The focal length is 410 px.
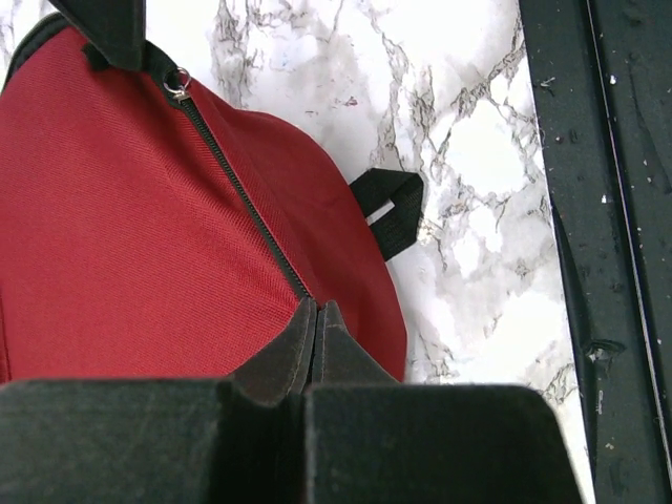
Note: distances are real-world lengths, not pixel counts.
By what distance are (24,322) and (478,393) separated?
10.33 inches

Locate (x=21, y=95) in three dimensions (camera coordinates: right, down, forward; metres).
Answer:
(-0.169, -0.086, 0.216)

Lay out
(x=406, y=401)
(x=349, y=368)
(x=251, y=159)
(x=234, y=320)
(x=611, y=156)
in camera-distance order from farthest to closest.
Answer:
(x=611, y=156)
(x=251, y=159)
(x=234, y=320)
(x=349, y=368)
(x=406, y=401)

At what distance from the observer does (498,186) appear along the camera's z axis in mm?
235

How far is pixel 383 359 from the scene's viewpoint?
0.700 feet

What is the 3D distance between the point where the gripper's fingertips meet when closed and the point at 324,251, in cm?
5.4

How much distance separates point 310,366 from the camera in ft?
0.287

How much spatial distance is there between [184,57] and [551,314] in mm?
333

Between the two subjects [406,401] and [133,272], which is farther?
[133,272]

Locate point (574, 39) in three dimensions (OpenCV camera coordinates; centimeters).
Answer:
(13.2, -12.2, 22.8)

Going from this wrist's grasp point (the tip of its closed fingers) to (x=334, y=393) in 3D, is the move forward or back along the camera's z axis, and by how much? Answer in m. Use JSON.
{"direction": "back", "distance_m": 0.116}

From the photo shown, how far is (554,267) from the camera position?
8.68 inches

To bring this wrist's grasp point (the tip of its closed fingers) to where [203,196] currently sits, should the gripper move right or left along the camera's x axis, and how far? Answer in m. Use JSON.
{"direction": "left", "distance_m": 0.051}

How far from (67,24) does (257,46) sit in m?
0.138

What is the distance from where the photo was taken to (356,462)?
30mm

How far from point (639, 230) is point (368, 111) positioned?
6.67 inches

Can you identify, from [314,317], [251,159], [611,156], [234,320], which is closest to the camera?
[314,317]

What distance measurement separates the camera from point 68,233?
0.205 m

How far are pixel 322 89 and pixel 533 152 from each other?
14.4 cm

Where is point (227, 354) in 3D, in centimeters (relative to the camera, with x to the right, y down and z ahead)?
(-4.8, 4.2, 17.5)

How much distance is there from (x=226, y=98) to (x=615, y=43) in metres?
0.256

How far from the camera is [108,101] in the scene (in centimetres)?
19.0

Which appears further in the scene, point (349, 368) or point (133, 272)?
point (133, 272)

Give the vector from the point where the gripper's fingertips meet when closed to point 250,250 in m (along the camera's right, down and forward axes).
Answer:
(-0.030, -0.021, 0.020)

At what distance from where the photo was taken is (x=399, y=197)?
255mm

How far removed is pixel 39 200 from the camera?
212mm

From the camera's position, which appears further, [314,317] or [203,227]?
[203,227]
